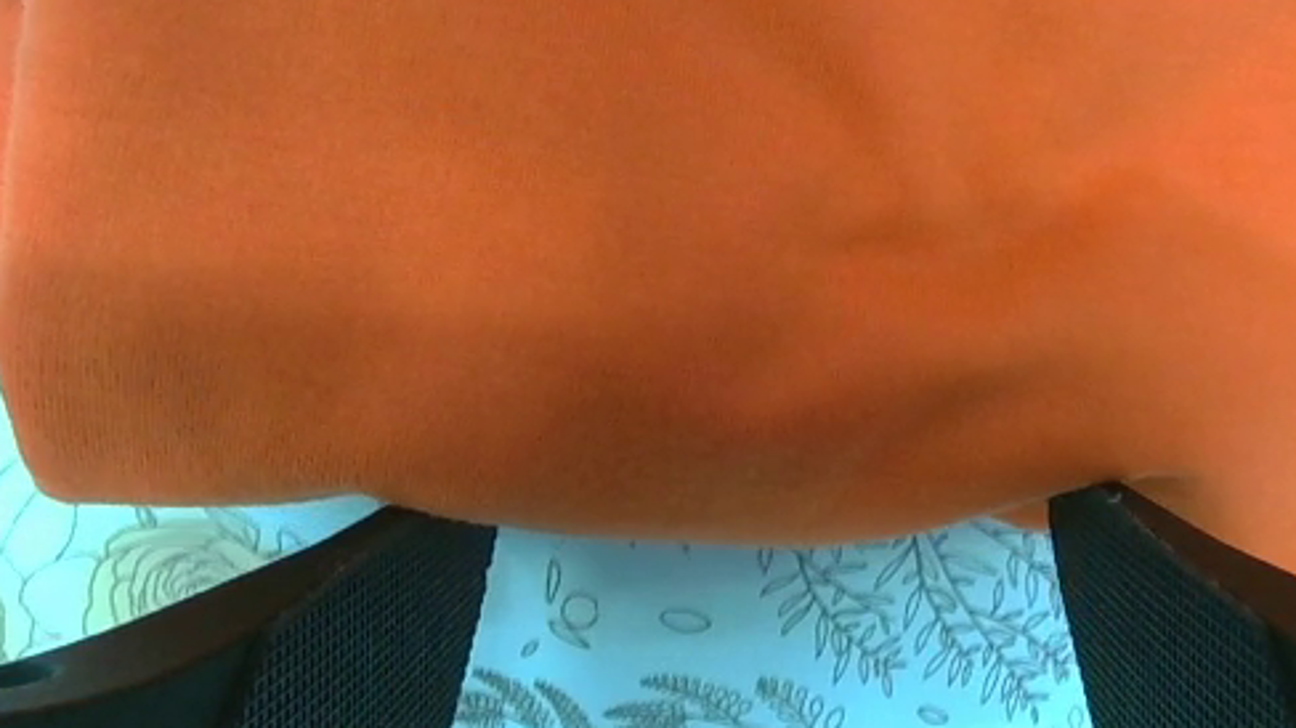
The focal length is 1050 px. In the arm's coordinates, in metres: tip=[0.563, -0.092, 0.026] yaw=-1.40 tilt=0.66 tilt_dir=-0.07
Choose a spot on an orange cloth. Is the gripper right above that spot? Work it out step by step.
Orange cloth: pixel (792, 123)
Going straight down, the gripper lands at: (769, 483)
Offset right in the picture ~ 0.000 m
Offset up in the picture ~ 0.051 m
Picture right, in the arm's axes = (cos(yaw), sin(yaw)) = (cos(-1.40), sin(-1.40)) = (0.170, -0.985)
Picture up, in the arm's axes = (-sin(yaw), cos(yaw)) = (0.985, 0.170)
Move = offset right * picture right + offset up * picture up = 0.000 * (0.170, -0.985) + 0.051 * (0.985, 0.170) = (0.050, 0.009) m
New position = tip + move = (0.563, -0.092) + (0.050, 0.009) = (0.613, -0.083) m
Length of the move = sqrt(0.050**2 + 0.009**2) = 0.051 m
Lined up (within 0.02 m)? 0.051 >= 0.02, so no
